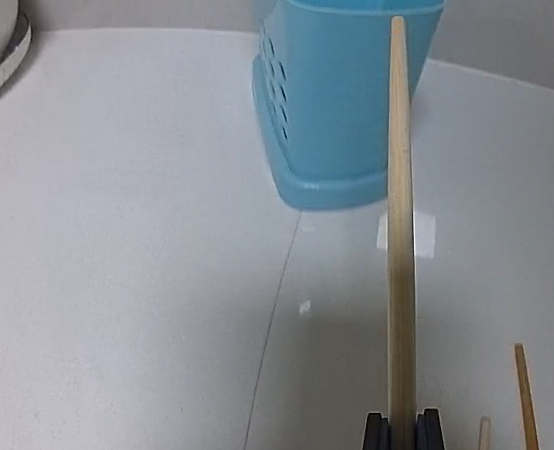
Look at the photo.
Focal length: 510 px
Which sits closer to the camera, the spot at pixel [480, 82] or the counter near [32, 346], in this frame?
counter near [32, 346]
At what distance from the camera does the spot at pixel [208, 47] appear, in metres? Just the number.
0.422
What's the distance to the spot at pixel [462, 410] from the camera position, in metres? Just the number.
0.222
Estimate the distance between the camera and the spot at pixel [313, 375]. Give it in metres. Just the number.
0.238
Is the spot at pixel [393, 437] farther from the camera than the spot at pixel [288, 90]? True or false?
false
